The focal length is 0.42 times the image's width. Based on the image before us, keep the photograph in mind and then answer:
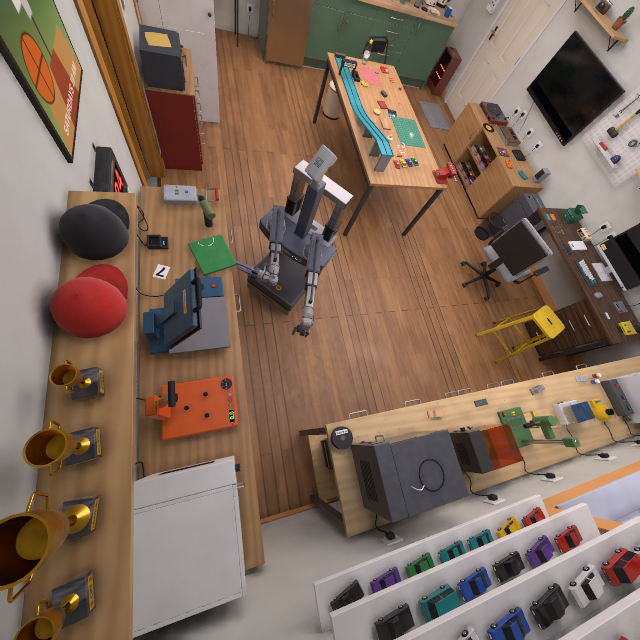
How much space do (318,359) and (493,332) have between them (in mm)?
1933

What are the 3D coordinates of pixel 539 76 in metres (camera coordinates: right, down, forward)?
(2.690, -2.984, 3.535)

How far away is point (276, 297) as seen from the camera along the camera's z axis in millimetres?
2548

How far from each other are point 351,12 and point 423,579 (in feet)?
18.574

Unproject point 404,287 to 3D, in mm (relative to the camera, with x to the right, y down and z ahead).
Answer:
(956, -368, 3264)

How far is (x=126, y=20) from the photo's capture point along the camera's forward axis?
204.1cm

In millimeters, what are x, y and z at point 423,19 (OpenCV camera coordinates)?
(1449, -4206, 4038)

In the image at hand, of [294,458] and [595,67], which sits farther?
[595,67]

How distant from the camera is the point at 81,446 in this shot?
697mm

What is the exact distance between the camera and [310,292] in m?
1.900

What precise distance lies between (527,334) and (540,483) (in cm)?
231.8

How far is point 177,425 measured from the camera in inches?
56.03

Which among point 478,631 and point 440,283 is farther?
point 440,283

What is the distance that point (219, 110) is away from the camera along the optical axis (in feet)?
11.613

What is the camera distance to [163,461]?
4.553 ft

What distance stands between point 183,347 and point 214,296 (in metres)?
0.346

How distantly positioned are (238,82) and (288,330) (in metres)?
3.518

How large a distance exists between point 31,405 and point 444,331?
3234mm

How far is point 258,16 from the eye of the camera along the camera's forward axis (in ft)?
13.456

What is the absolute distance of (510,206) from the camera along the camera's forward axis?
3.713 m

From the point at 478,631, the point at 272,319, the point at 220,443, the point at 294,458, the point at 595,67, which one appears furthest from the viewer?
the point at 595,67

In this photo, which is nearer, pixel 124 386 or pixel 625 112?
pixel 124 386

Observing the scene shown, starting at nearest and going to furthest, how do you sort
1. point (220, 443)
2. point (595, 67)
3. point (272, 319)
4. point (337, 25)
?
point (220, 443), point (272, 319), point (595, 67), point (337, 25)
